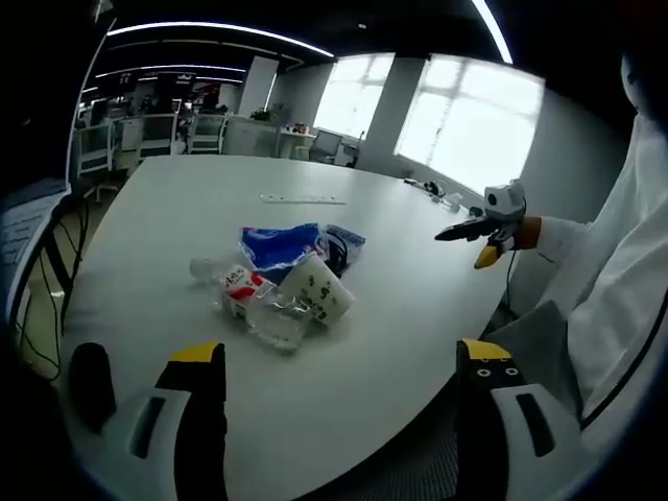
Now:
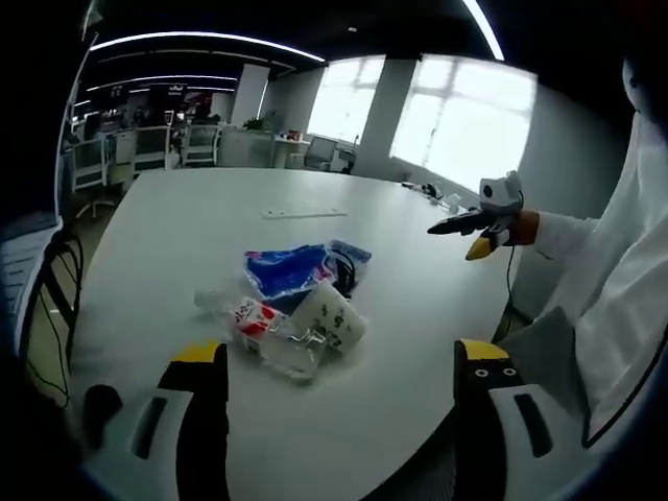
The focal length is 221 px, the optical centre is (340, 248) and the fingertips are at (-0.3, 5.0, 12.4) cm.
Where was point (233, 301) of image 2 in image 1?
[225, 269]
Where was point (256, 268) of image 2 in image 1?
[250, 241]
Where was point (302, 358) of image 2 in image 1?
[287, 328]
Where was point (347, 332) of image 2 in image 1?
[332, 304]
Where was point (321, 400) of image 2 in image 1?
[306, 371]
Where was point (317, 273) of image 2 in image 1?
[309, 250]
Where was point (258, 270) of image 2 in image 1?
[252, 243]
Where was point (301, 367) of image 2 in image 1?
[285, 336]
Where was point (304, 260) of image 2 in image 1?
[297, 237]
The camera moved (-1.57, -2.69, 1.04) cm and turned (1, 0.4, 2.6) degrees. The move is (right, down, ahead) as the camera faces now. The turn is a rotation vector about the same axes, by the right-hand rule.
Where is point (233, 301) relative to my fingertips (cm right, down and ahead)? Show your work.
In image 1: (225, 269)
Lens distortion: too large to triangulate
Estimated depth ≈ 25.6 cm
Right of the camera ≈ -13.9 cm
Down from the camera ≈ 6.8 cm
From the fingertips = (right, down, depth) − fingertips = (-13.9, 6.8, 25.6) − (-0.3, 5.0, 12.4) = (-13.6, 1.8, 13.2) cm
Is that point where the fingertips would close? no
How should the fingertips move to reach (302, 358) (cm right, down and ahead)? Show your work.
In image 1: (287, 328)
Lens distortion: too large to triangulate
Estimated depth ≈ 23.2 cm
Right of the camera ≈ -4.5 cm
Down from the camera ≈ 12.8 cm
From the fingertips = (right, down, depth) − fingertips = (-4.5, 12.8, 23.2) − (-0.3, 5.0, 12.4) = (-4.2, 7.8, 10.8) cm
Is that point where the fingertips would close? no
